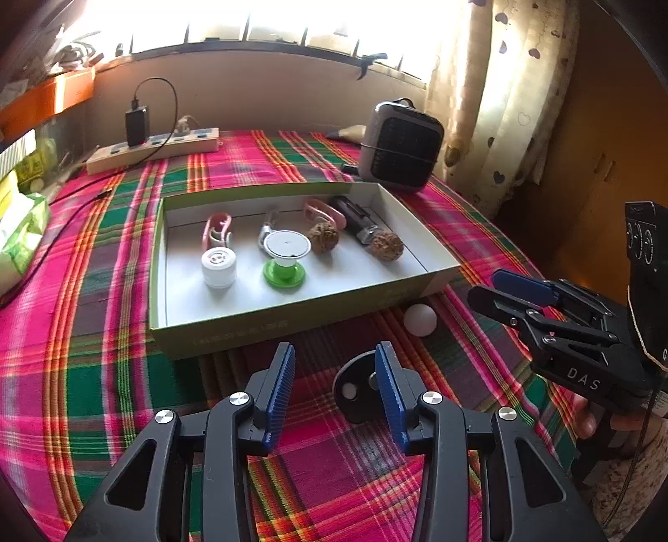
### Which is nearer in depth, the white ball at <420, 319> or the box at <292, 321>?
The box.

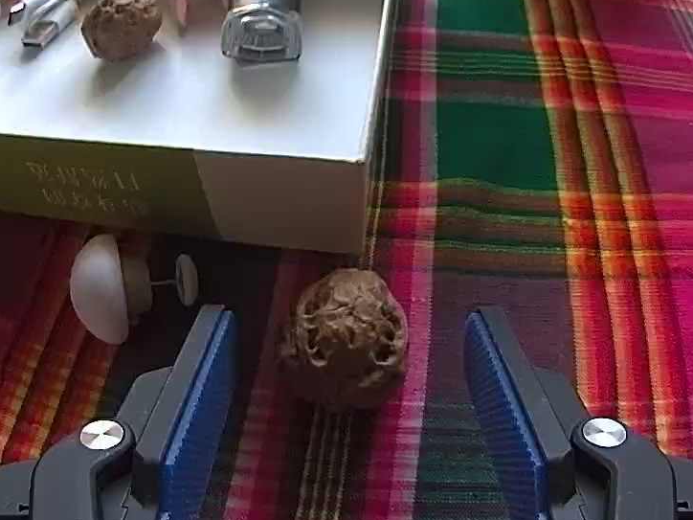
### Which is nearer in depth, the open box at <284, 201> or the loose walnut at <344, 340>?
The loose walnut.

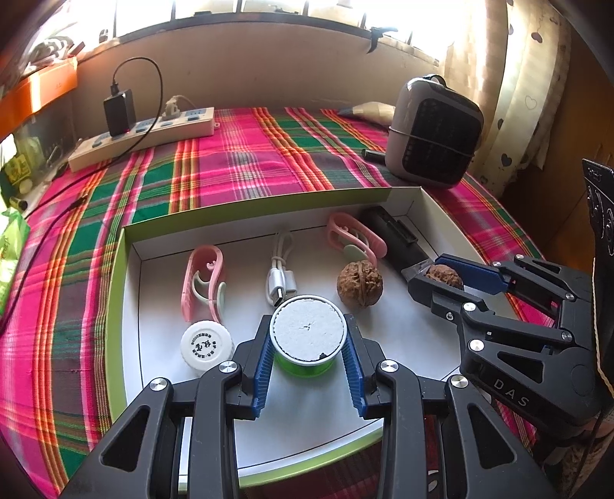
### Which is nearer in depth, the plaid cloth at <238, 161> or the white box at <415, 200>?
The white box.

